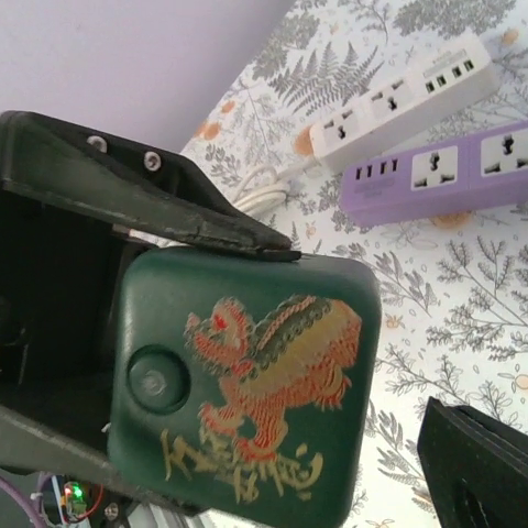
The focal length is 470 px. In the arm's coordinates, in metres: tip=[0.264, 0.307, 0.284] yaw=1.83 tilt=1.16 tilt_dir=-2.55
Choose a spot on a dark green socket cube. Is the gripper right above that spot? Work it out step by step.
Dark green socket cube: pixel (249, 332)
Where the gripper would land: (227, 440)
Offset right in the image ~ 0.012 m
Offset up in the image ~ 0.018 m
Image right, in the arm's axes = (cos(yaw), sin(yaw)) = (cos(1.83), sin(1.83)) = (-0.256, 0.967)
Image up, in the arm's axes = (-sin(yaw), cos(yaw)) = (-0.967, -0.256)
Move = offset right * image right + offset up * image up = 0.012 * (-0.256, 0.967) + 0.018 * (-0.967, -0.256) = (-0.020, 0.007) m
Goal = tip + move = (0.264, 0.307) + (-0.020, 0.007) = (0.244, 0.314) m
Distance to move = sqrt((-0.020)**2 + 0.007**2) = 0.021 m
Lined up (within 0.02 m)? 0.021 >= 0.02, so no
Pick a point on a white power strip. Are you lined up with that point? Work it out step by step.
White power strip: pixel (450, 79)
Where the gripper would land: (227, 440)
Offset right in the image ~ 0.070 m
Offset up in the image ~ 0.323 m
Image right, in the arm's axes = (cos(yaw), sin(yaw)) = (cos(1.83), sin(1.83)) = (-0.256, 0.967)
Image up, in the arm's axes = (-sin(yaw), cos(yaw)) = (-0.967, -0.256)
Move = offset right * image right + offset up * image up = 0.070 * (-0.256, 0.967) + 0.323 * (-0.967, -0.256) = (-0.330, -0.015) m
Goal = tip + move = (0.264, 0.307) + (-0.330, -0.015) = (-0.066, 0.292) m
Distance to move = sqrt((-0.330)**2 + (-0.015)**2) = 0.330 m
Lined up (within 0.02 m)? 0.330 >= 0.02, so no
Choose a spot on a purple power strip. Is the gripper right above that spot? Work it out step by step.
Purple power strip: pixel (495, 167)
Where the gripper would land: (227, 440)
Offset right in the image ~ 0.072 m
Offset up in the image ~ 0.223 m
Image right, in the arm's axes = (cos(yaw), sin(yaw)) = (cos(1.83), sin(1.83)) = (-0.256, 0.967)
Image up, in the arm's axes = (-sin(yaw), cos(yaw)) = (-0.967, -0.256)
Move = offset right * image right + offset up * image up = 0.072 * (-0.256, 0.967) + 0.223 * (-0.967, -0.256) = (-0.234, 0.013) m
Goal = tip + move = (0.264, 0.307) + (-0.234, 0.013) = (0.030, 0.320) m
Distance to move = sqrt((-0.234)**2 + 0.013**2) = 0.234 m
Lined up (within 0.02 m)? 0.234 >= 0.02, so no
